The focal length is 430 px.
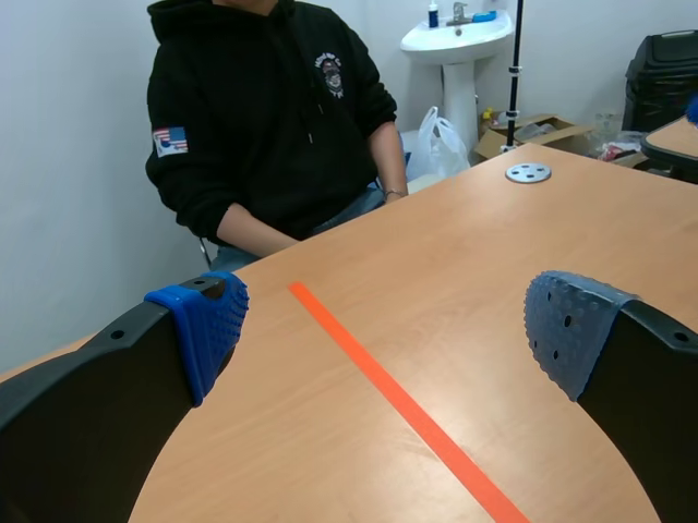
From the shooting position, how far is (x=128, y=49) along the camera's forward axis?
869mm

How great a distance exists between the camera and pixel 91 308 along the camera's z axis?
94.4 cm

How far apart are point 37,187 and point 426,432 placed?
85.1cm

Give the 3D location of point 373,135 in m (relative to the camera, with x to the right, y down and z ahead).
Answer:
(0.052, -0.329, 1.050)

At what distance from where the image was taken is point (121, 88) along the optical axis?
88.2cm

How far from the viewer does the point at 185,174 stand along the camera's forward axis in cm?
82.5

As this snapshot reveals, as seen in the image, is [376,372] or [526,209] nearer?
[376,372]

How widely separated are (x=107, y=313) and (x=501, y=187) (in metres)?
0.887

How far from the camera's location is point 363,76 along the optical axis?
971 mm

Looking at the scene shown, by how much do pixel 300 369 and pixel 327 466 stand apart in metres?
0.121

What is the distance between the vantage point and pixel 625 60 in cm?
212.3

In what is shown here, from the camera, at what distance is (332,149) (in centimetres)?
92.7

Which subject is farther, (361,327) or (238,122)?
(238,122)

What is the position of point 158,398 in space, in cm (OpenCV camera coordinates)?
(-4.1, 2.7, 9.0)

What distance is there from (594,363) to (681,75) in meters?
2.446

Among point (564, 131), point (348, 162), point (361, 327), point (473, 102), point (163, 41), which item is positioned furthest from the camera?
point (473, 102)

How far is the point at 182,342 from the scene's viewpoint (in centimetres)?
9.7

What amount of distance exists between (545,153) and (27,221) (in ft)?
3.300

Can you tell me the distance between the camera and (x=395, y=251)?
632 millimetres

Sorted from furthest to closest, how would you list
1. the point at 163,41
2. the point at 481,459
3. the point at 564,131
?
the point at 564,131 > the point at 163,41 > the point at 481,459

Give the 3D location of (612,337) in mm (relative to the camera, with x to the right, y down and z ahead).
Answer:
(54, 14, 89)

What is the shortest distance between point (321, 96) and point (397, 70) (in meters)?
1.733

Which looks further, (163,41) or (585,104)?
(585,104)
